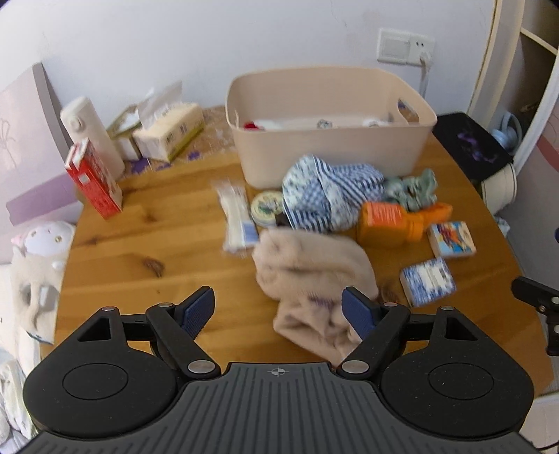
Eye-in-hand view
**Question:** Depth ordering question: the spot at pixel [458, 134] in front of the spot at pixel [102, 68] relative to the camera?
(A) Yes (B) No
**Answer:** B

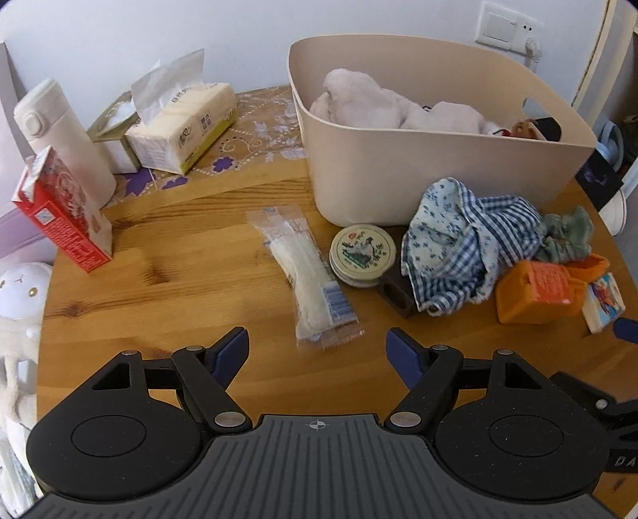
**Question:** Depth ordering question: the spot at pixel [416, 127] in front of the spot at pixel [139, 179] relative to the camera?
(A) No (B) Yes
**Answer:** B

